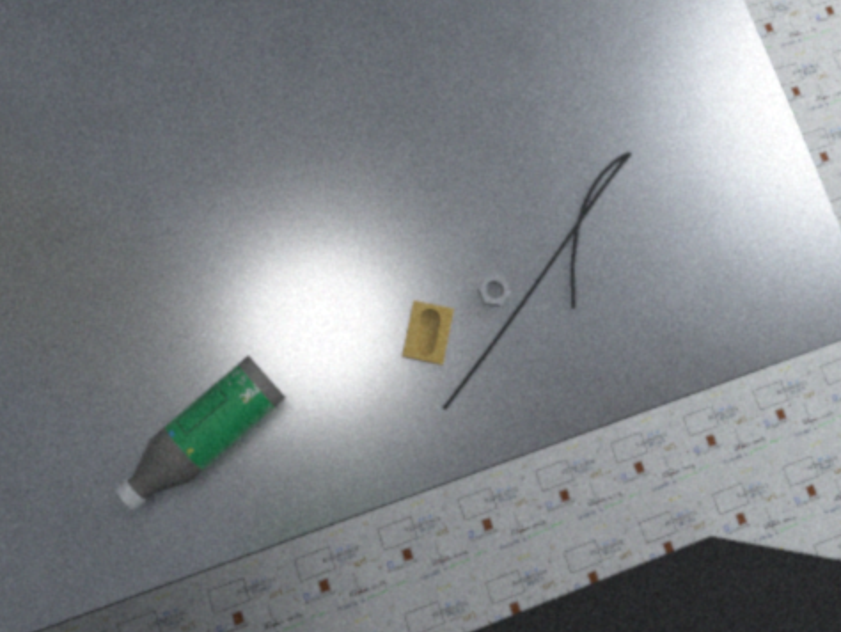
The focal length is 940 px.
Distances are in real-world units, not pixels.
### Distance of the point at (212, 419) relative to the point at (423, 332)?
246mm

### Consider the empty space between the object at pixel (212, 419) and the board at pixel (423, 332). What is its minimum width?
132mm

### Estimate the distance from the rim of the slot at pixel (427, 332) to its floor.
9mm

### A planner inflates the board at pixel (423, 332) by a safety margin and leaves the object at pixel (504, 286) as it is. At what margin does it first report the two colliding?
34mm

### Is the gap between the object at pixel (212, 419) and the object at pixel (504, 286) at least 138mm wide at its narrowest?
Yes

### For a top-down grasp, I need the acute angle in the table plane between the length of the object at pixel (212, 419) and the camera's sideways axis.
42°

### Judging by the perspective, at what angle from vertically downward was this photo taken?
10°

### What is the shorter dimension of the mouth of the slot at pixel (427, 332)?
24mm

